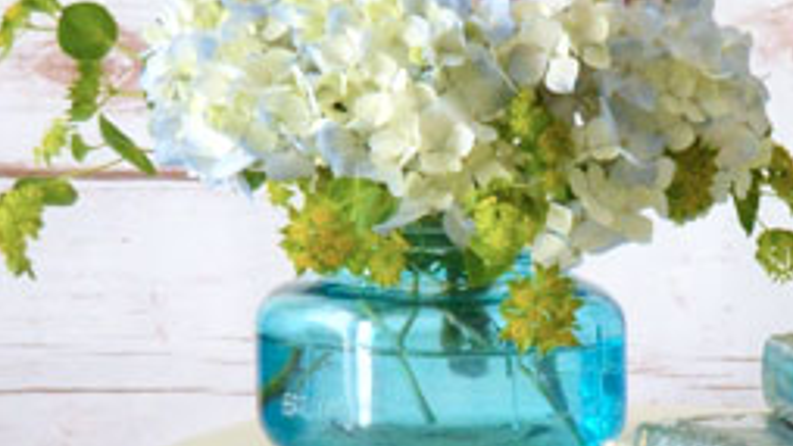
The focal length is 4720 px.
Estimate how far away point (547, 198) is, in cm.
133.5
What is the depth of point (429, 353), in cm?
139.2
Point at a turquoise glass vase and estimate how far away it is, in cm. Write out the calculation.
Location: (432, 375)
Edge pixels: (260, 360), (622, 391)
Span in the image = sqrt((622 - 260)**2 + (391 - 360)**2) = 363 px
True span ~ 10.8 cm
Depth = focal length * true span / span in the image = 4720 * 10.8 / 363 = 140.4 cm
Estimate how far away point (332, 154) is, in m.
1.322
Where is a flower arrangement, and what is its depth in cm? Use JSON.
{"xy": [432, 92], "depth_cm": 131.1}
